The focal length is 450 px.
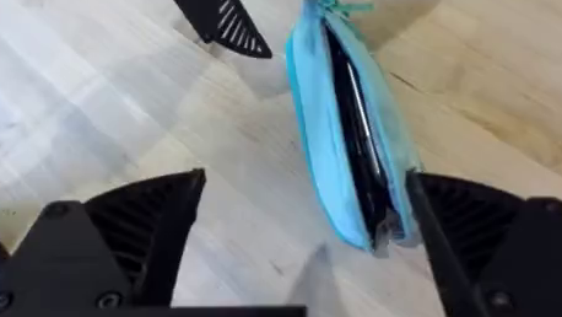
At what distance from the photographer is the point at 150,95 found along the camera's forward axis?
488 millimetres

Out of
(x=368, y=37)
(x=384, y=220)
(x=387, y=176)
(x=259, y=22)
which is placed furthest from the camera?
(x=259, y=22)

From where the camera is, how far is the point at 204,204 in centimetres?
43.6

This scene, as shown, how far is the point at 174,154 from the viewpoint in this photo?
0.460 metres

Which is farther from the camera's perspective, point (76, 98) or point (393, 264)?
point (76, 98)

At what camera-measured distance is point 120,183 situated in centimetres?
46.4

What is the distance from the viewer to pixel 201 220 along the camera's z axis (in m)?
0.432

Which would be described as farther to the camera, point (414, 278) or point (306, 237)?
point (306, 237)

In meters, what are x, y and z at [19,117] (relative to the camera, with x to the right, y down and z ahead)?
(-0.297, -0.047, 0.521)

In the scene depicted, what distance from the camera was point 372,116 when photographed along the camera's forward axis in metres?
0.332

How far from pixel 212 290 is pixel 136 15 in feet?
1.071

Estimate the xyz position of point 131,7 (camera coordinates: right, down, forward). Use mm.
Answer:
(-176, -178, 531)

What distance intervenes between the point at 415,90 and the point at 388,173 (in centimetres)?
13.3

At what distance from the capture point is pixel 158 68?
1.628 ft

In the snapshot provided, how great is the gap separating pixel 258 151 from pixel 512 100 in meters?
0.239

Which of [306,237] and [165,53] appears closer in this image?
[306,237]

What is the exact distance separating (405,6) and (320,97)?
0.560 ft

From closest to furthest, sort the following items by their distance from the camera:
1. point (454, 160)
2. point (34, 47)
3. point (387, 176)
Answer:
1. point (387, 176)
2. point (454, 160)
3. point (34, 47)

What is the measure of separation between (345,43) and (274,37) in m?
0.149

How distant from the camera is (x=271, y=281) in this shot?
0.399m

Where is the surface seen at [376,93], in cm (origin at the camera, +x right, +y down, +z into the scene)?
(7.2, -4.9, 33.7)

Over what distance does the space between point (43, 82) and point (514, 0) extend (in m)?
0.517

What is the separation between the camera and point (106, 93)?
0.502 metres
